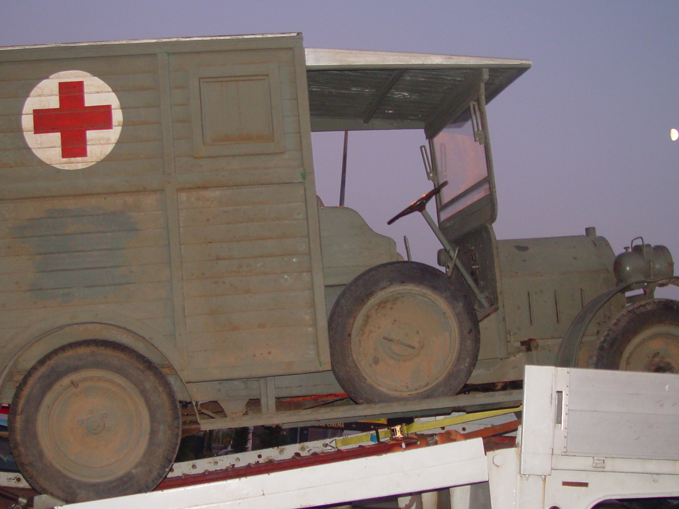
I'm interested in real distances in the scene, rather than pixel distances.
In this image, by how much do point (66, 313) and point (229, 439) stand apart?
26.2ft

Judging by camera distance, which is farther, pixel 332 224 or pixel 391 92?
pixel 391 92

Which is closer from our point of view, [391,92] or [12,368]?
[12,368]

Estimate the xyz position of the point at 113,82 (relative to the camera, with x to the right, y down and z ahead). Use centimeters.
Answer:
(-117, -89, 332)

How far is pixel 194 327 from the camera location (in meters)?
3.23

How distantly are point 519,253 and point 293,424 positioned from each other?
1.89 metres

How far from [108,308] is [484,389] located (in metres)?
2.41

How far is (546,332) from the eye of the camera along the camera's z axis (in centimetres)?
413

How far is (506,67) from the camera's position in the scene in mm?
3899

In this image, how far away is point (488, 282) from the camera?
4.09 metres

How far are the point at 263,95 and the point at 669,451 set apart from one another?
260cm

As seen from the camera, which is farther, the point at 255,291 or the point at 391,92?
the point at 391,92

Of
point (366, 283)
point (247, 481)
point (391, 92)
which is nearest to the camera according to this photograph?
point (247, 481)

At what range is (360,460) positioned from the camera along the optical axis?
292cm

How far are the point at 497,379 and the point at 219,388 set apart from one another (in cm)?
171

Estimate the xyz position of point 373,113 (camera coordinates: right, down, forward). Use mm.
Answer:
(254, -1039, 4806)

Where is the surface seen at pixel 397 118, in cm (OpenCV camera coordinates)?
(44, -103, 494)

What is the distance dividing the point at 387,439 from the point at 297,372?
112cm

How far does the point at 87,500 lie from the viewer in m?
3.07

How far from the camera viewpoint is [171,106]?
3.33 meters

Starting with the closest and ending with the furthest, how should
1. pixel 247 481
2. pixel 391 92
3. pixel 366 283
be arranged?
pixel 247 481, pixel 366 283, pixel 391 92

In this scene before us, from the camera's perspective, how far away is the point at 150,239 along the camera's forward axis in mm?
3241

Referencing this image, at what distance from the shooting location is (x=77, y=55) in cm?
330
